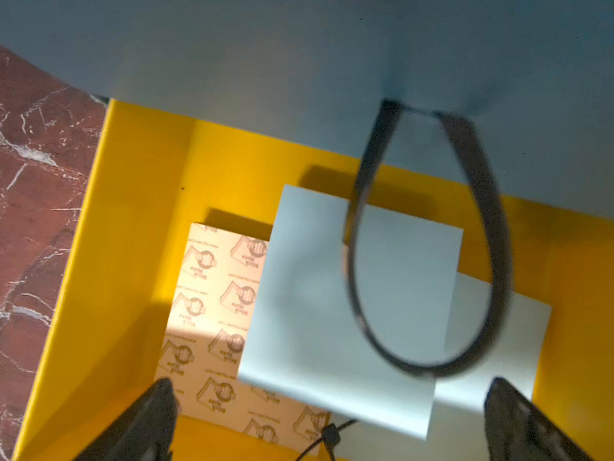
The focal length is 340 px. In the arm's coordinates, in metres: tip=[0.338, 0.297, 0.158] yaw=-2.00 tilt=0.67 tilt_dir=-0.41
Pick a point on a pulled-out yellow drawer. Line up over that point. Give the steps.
Pulled-out yellow drawer: pixel (123, 241)
Going straight down, the gripper lands at: (331, 361)
Gap right in the picture ≈ -0.080 m
Gap up in the picture ≈ 0.042 m
Picture right, in the arm's axes = (cos(yaw), sin(yaw)) = (cos(-2.00), sin(-2.00)) = (-0.416, -0.909)
Picture up, in the arm's axes = (-sin(yaw), cos(yaw)) = (0.909, -0.416)
Move = gap right × picture right + gap up × picture up = -0.080 × (-0.416, -0.909) + 0.042 × (0.909, -0.416) = (0.071, 0.055) m
Target = tip + move = (0.338, 0.297) + (0.071, 0.055) = (0.409, 0.352) m
Distance to move = √(0.071² + 0.055²) = 0.090 m
Already lined up (within 0.02 m)? 0.090 ≥ 0.02, so no
